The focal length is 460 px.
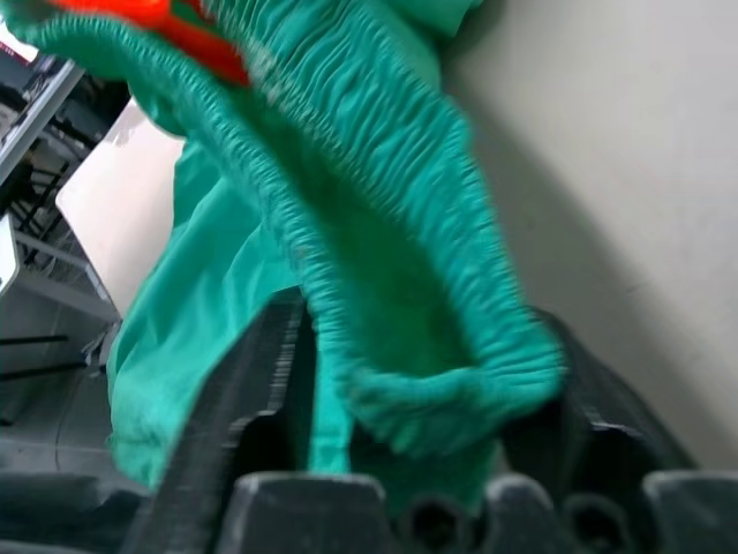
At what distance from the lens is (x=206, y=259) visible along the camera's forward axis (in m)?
0.233

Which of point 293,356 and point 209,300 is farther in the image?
point 209,300

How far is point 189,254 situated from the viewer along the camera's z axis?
23.3cm

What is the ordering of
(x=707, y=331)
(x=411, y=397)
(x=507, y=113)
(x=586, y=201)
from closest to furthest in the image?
(x=411, y=397)
(x=707, y=331)
(x=586, y=201)
(x=507, y=113)

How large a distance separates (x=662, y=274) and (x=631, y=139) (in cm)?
4.8

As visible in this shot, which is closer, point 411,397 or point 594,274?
point 411,397

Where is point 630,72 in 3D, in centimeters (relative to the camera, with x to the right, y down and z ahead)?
(9.0, -6.8, 15.3)

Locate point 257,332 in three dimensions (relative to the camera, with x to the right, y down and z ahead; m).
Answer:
(-0.017, 0.010, 0.072)

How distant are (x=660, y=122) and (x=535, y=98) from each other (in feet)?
0.154

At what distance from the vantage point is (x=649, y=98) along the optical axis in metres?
0.145

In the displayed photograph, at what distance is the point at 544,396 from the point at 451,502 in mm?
20

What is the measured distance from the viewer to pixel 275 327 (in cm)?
7.2

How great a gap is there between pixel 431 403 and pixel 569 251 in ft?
0.313

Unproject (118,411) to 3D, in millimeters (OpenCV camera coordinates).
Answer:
(-118, 67, 215)

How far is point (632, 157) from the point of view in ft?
0.460

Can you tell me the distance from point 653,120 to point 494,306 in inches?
4.35

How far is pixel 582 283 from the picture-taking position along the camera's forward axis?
0.433 ft

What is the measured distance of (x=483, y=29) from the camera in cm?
20.8

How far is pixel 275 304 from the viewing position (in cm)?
7.7

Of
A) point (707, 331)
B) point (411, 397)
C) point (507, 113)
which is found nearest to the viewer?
point (411, 397)

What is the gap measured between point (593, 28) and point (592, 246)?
95 millimetres

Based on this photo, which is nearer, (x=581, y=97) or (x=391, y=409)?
(x=391, y=409)

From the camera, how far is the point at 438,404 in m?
0.064
